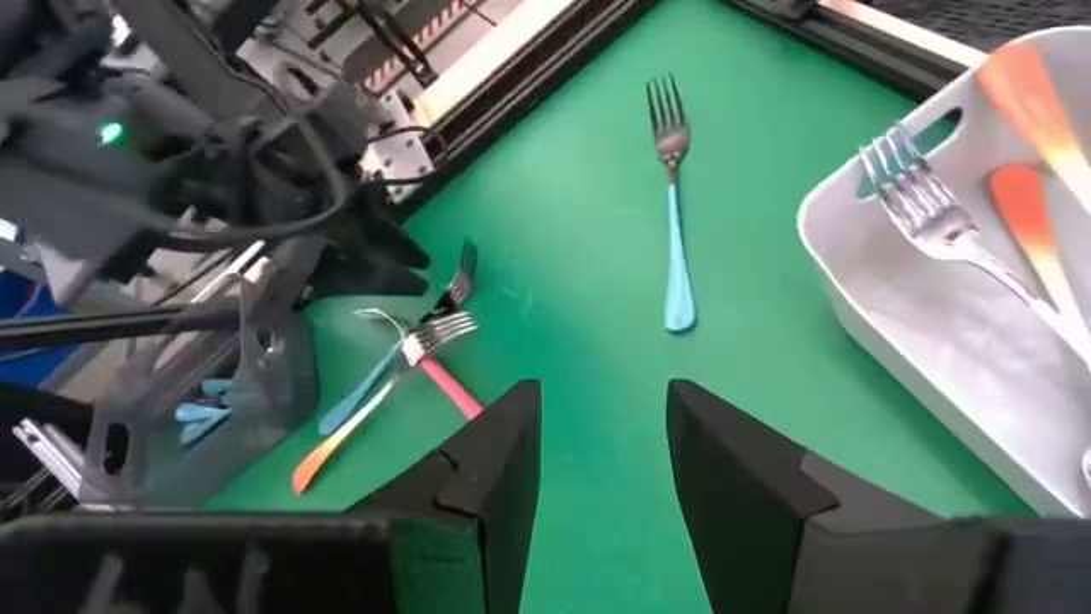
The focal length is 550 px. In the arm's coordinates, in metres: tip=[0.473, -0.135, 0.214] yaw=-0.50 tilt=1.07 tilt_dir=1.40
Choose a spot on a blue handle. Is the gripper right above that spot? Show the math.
Blue handle: at (679, 287)
Spot straight below the gripper: (801, 577)
Error right in the picture ≈ -0.032 m
Error up in the picture ≈ 0.175 m
Picture right, in the arm's axes = (cos(yaw), sin(yaw)) = (cos(-0.50), sin(-0.50)) = (0.878, -0.479)
Picture up, in the arm's axes = (-sin(yaw), cos(yaw)) = (0.479, 0.878)
Move = error right × picture right + error up × picture up = -0.032 × (0.878, -0.479) + 0.175 × (0.479, 0.878) = (0.056, 0.169) m
Goal = tip + move = (0.473, -0.135) + (0.056, 0.169) = (0.529, 0.034) m
Distance to move = √(0.056² + 0.169²) = 0.178 m
Lined up (within 0.02 m)? 0.178 ≥ 0.02, so no
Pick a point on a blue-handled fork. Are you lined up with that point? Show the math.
Blue-handled fork: at (665, 99)
Spot straight below the gripper: (801, 577)
Error right in the picture ≈ -0.016 m
Error up in the picture ≈ 0.361 m
Picture right, in the arm's axes = (cos(yaw), sin(yaw)) = (cos(-0.50), sin(-0.50)) = (0.878, -0.479)
Picture up, in the arm's axes = (-sin(yaw), cos(yaw)) = (0.479, 0.878)
Move = error right × picture right + error up × picture up = -0.016 × (0.878, -0.479) + 0.361 × (0.479, 0.878) = (0.159, 0.325) m
Goal = tip + move = (0.473, -0.135) + (0.159, 0.325) = (0.632, 0.190) m
Distance to move = √(0.159² + 0.325²) = 0.362 m
Lined up (within 0.02 m)? 0.362 ≥ 0.02, so no
